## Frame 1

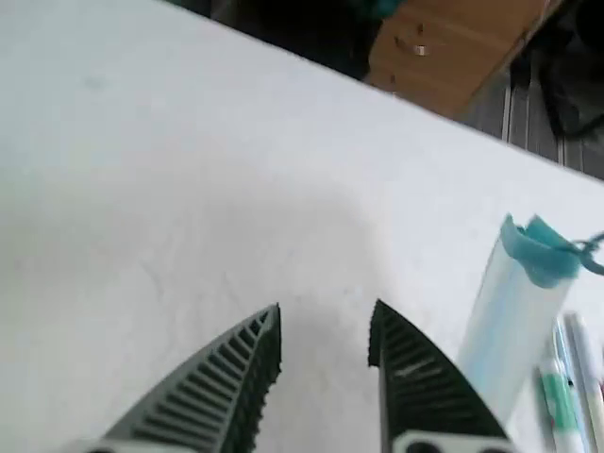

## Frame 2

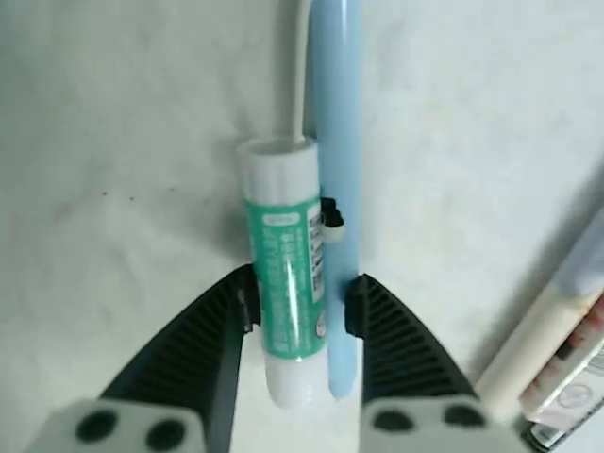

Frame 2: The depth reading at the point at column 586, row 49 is 11.5 centimeters.
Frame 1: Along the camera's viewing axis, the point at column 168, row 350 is 29.8 centimeters out.
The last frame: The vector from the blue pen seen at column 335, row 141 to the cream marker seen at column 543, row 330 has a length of 9.9 centimeters.
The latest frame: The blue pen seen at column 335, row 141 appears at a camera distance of 12.5 centimeters.
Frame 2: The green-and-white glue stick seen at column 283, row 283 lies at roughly 13.3 centimeters from the camera.
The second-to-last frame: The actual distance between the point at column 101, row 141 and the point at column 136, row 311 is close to 13.3 centimeters.
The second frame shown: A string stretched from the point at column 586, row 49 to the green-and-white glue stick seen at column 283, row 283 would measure 10.7 centimeters.
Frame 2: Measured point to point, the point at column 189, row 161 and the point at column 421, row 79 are 7.3 centimeters apart.
